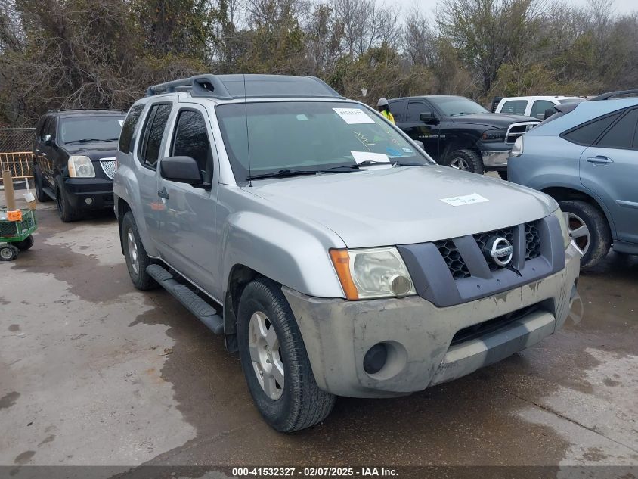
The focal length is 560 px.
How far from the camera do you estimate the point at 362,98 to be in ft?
80.8

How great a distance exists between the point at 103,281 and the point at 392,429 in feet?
13.5

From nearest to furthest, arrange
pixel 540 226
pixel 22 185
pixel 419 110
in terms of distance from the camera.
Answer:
pixel 540 226, pixel 419 110, pixel 22 185

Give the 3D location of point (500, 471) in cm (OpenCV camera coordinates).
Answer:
(87, 112, 270)

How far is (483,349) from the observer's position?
274 cm

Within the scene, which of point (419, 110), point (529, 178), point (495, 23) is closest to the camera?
point (529, 178)

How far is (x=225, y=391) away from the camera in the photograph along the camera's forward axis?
3.60m

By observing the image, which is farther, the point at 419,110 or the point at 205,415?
the point at 419,110

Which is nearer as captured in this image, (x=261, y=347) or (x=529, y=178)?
(x=261, y=347)

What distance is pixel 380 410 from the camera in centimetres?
330

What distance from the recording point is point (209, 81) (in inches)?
165

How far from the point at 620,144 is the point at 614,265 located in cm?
145

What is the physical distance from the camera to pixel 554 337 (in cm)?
418

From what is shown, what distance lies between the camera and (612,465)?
2708 mm

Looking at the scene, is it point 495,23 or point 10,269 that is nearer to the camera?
point 10,269

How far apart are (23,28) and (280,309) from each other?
17520mm

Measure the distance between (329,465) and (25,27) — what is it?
1751 cm

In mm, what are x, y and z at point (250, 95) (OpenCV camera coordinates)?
(-489, -1027, 4004)

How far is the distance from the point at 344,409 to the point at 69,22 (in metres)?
16.6

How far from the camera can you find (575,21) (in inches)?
1510

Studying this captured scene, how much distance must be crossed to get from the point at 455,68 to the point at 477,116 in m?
22.3

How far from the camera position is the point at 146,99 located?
5.46 metres

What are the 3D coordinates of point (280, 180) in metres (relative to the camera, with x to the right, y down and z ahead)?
(-0.23, -0.36, 3.44)
